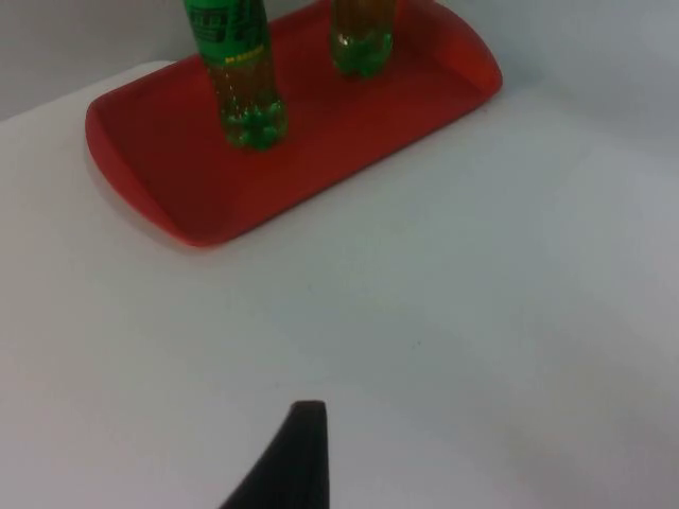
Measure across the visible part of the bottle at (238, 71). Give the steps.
Real size ~ 5.5 cm
Opposite edges: (210, 78), (273, 63)
Size in pixels = sqrt((273 - 210)**2 + (78 - 63)**2) = 65 px
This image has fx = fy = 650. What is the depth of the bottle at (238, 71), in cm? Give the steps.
Distance = focal length * real size / size in pixels = 650 * 5.5 / 65 = 55.0 cm
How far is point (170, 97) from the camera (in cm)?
67.6
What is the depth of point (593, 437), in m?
0.41
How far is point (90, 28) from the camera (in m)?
0.67
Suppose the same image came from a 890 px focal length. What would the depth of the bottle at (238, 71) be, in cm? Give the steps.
Distance = focal length * real size / size in pixels = 890 * 5.5 / 65 = 75.3 cm
